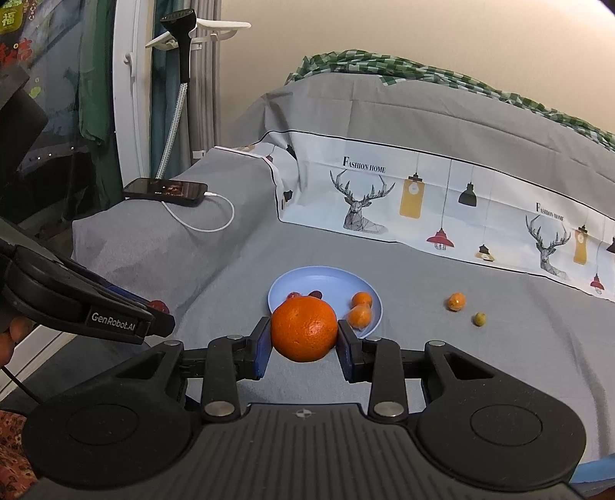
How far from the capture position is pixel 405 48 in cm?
75.0

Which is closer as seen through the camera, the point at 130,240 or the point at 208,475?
the point at 208,475

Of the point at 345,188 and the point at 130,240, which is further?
the point at 345,188

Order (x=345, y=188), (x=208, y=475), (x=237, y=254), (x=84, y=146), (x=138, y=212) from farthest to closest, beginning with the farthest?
(x=84, y=146) > (x=345, y=188) > (x=237, y=254) > (x=138, y=212) > (x=208, y=475)

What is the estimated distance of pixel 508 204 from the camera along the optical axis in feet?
2.24

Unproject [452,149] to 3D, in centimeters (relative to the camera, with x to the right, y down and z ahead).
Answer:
(42.3, -31.2, 70.8)

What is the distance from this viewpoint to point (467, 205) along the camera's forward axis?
72.9 centimetres

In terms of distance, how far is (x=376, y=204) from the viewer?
80.7cm

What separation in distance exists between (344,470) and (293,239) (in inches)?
26.65

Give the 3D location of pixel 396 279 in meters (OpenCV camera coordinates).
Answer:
(0.195, 0.047, 0.598)

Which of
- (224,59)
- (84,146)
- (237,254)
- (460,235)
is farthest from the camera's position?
(84,146)

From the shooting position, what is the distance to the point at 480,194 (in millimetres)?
709

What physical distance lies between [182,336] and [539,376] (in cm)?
63.4

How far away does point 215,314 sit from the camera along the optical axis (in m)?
0.48

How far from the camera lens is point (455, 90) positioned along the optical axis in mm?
675

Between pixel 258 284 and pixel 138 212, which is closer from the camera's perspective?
pixel 138 212

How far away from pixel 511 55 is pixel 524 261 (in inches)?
27.93

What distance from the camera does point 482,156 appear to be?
682mm

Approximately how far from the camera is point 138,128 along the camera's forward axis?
982 millimetres

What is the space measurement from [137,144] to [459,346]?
1331 mm

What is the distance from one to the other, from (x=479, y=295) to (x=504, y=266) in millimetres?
188

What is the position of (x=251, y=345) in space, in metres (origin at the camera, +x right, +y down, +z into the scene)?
(-0.020, 0.033, 0.102)

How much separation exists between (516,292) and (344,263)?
1.443ft
